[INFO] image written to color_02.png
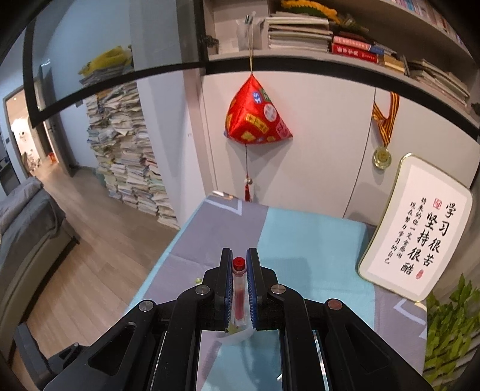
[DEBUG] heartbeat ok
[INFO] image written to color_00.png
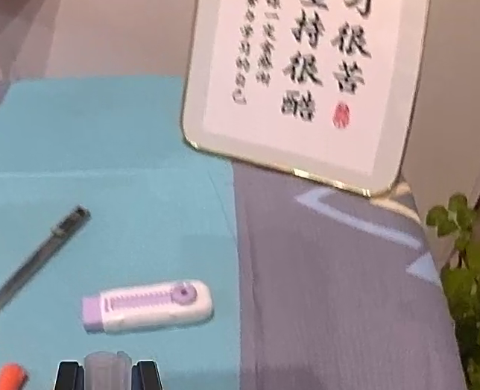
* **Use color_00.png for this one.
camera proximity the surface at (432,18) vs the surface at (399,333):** The surface at (399,333)
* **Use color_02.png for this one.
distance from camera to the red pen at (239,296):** 11.6 centimeters
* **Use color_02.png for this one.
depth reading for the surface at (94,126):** 90.3 centimeters
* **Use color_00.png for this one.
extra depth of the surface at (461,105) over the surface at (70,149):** 35.5 centimeters
